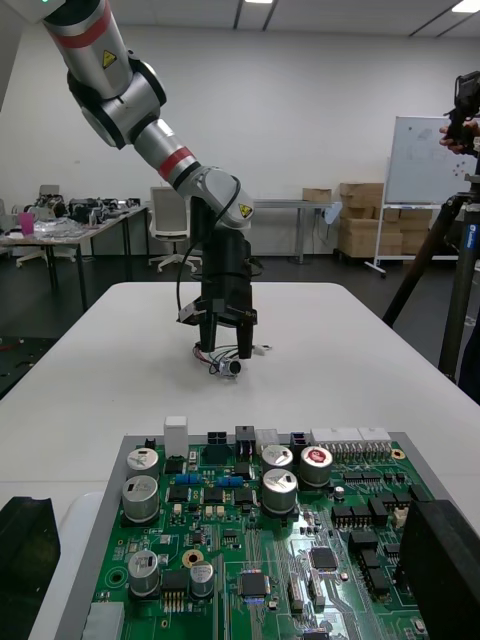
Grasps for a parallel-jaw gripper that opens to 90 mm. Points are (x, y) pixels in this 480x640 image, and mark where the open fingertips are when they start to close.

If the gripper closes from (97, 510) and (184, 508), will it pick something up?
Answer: Yes

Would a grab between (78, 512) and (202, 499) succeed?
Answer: Yes

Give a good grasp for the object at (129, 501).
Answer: [[101, 513], [179, 498]]

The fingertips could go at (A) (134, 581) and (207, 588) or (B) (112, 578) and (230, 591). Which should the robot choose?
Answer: B

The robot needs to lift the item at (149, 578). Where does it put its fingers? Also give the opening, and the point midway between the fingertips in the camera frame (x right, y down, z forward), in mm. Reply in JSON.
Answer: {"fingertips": [[98, 585], [242, 573]], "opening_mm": 60, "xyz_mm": [-27, 110, 165]}

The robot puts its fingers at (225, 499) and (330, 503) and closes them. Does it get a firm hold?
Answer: Yes

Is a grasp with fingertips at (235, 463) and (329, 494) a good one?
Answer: No

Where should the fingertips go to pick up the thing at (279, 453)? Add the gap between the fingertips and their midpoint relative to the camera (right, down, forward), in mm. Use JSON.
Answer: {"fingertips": [[218, 470], [337, 524]], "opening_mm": 70, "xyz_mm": [21, 93, 209]}

